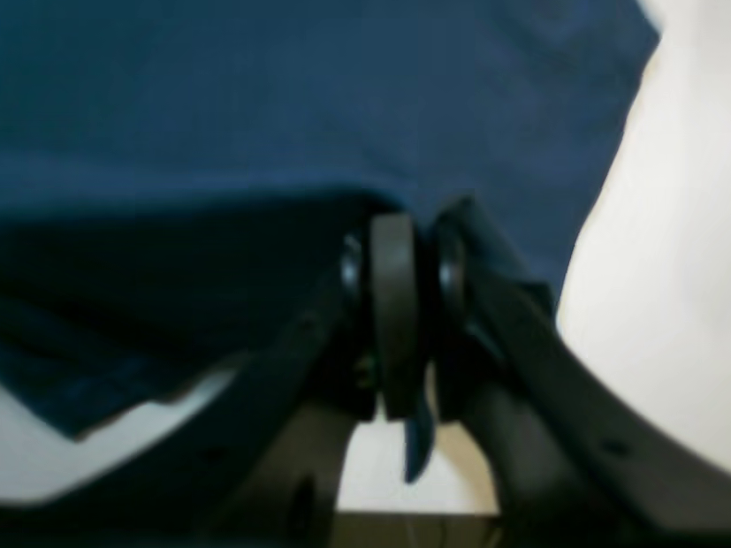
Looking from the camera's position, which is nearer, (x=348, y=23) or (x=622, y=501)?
(x=622, y=501)

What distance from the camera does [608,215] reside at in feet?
0.695

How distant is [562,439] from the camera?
2.27 inches

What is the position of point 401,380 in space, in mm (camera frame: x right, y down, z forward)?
(7, 21, 95)

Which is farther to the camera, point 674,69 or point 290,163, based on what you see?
point 674,69

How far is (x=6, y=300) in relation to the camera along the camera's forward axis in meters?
0.153

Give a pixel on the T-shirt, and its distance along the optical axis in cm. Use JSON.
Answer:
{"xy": [205, 69], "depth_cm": 17.4}

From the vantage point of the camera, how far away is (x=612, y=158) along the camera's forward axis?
0.697 ft

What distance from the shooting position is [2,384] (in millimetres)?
161

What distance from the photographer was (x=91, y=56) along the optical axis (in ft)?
0.552

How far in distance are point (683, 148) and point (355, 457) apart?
0.210m

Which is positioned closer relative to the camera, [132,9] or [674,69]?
[132,9]

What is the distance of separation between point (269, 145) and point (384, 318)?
0.106m

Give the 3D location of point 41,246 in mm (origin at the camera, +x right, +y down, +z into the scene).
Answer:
(-91, -8, 149)

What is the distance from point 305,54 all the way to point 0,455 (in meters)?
0.170

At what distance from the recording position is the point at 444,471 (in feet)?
0.631

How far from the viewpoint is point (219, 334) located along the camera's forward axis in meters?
0.162

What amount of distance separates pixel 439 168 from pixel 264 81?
0.070m
